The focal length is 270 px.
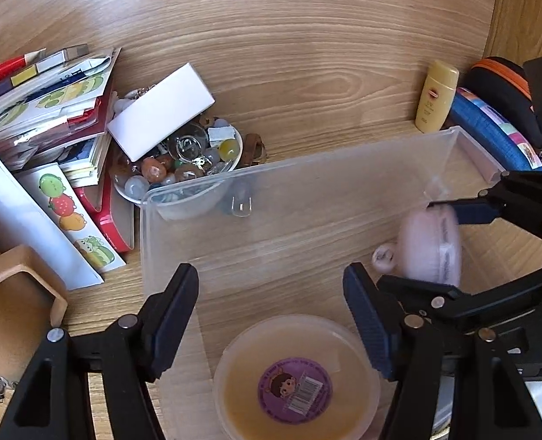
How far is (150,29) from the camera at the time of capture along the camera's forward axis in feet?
0.53

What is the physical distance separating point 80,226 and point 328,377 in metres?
0.17

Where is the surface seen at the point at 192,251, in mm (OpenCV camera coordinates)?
(-61, 25, 202)

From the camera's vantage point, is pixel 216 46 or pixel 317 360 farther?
pixel 216 46

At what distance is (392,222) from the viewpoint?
0.22 metres

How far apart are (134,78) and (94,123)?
0.323 ft

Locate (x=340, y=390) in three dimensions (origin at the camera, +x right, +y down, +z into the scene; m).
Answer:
(0.027, 0.068, 0.089)

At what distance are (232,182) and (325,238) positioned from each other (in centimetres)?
9.1

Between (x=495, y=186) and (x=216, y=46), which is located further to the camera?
(x=216, y=46)

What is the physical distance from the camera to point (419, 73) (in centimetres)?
27.6

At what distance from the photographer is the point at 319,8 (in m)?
0.19

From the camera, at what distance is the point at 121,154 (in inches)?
6.61

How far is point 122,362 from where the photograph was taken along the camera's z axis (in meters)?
0.06

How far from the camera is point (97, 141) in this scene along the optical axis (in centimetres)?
13.5

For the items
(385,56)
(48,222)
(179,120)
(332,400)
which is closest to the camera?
(332,400)

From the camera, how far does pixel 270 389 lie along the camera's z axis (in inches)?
3.54

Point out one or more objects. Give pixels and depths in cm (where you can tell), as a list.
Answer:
- white box (160, 118): 15.5 cm
- purple sticker (296, 389): 9.0 cm
- clear plastic bin (298, 183)

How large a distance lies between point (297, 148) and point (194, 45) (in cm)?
15.3
